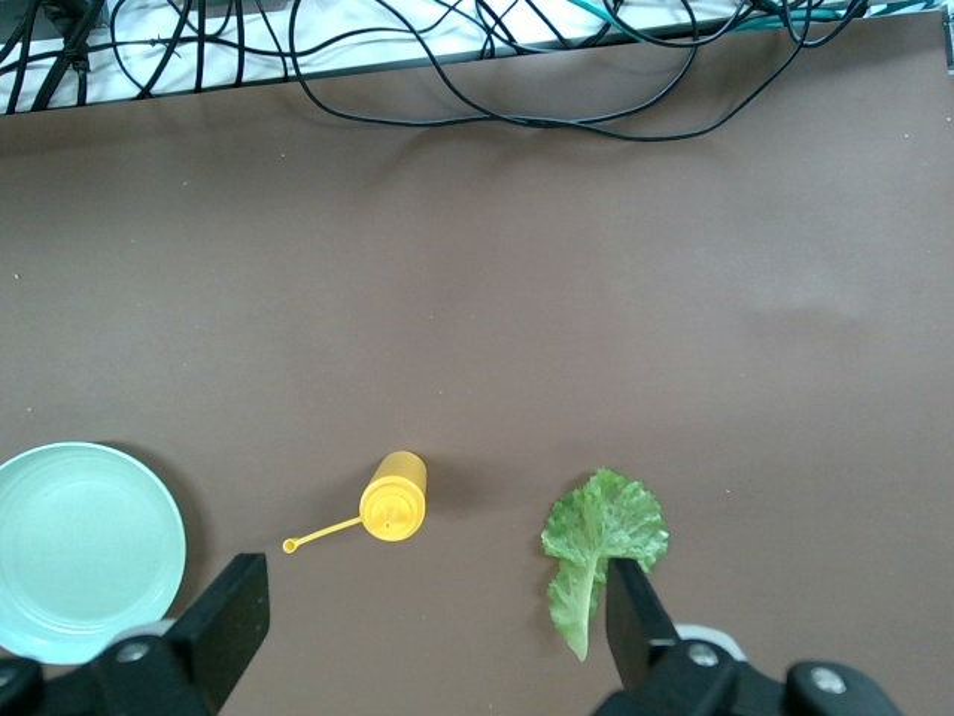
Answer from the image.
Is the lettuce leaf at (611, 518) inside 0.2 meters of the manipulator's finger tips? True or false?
False.
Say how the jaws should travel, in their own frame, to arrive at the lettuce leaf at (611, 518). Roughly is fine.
Right 14 centimeters / down 14 centimeters / forward 38 centimeters.
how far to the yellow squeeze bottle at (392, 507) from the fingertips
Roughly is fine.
25 centimeters.
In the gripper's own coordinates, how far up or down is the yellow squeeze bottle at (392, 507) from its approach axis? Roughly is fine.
Down 7 centimeters.
